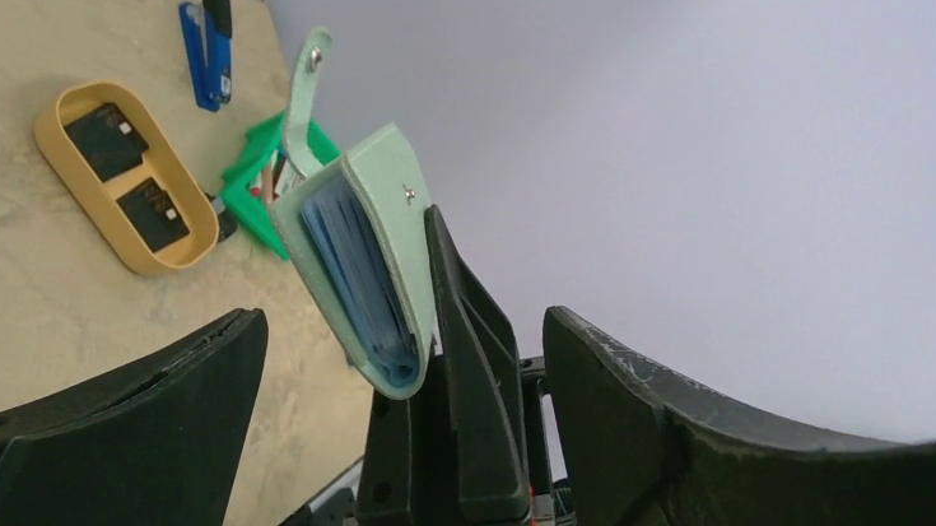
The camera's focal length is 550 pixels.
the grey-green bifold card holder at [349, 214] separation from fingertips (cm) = 3.8
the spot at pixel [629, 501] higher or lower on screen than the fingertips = lower
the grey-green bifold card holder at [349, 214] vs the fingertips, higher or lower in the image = higher
